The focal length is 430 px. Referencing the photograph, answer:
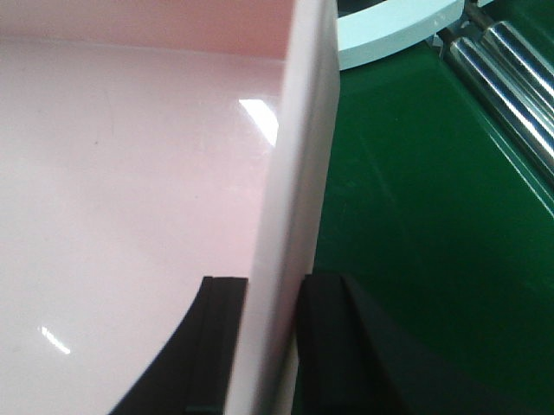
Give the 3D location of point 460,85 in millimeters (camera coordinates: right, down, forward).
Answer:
(183, -108, 425)

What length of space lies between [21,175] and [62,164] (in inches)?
1.36

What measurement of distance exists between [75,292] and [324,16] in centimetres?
16.3

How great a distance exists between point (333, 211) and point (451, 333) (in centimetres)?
13.8

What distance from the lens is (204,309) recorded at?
9.0 centimetres

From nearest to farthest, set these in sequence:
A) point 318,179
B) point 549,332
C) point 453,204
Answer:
point 318,179 → point 549,332 → point 453,204

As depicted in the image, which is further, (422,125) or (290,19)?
(422,125)

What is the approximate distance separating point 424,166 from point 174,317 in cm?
28.0

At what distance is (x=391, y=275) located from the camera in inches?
14.25

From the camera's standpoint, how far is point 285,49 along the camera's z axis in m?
0.215

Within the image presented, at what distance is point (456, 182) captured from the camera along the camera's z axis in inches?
15.08

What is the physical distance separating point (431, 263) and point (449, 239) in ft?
0.088

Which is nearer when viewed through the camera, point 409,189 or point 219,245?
point 219,245

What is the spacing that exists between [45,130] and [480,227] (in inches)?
13.04

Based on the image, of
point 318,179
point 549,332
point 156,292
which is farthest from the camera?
point 549,332

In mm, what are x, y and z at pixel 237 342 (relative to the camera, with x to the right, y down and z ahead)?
(-7, 29, 83)

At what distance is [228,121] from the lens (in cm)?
19.3

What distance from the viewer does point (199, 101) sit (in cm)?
19.6

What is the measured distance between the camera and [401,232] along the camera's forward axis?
374mm

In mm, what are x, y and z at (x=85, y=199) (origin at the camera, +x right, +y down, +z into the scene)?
(-85, 2, 192)

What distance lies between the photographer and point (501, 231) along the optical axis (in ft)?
1.183

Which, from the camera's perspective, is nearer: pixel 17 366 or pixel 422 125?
pixel 17 366

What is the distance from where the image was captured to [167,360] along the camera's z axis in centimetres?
7.6
